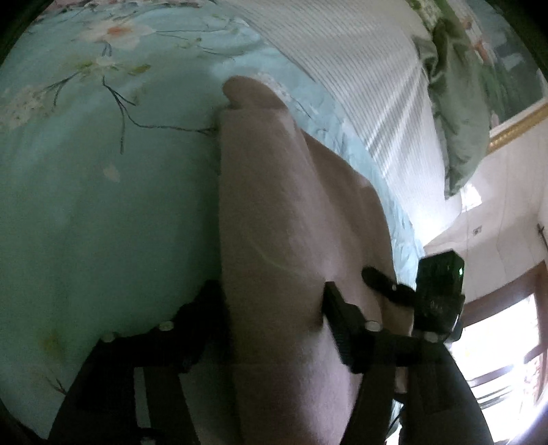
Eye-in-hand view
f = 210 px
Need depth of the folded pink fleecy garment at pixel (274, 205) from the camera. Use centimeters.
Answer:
11 cm
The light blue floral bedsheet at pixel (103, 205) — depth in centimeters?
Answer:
8 cm
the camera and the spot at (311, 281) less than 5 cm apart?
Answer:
No
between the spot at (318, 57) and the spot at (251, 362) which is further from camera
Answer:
The spot at (318, 57)
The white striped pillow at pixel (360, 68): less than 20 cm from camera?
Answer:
No
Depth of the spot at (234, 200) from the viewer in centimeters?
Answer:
12 cm
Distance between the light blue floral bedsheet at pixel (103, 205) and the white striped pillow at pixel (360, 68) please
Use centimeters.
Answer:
54 cm
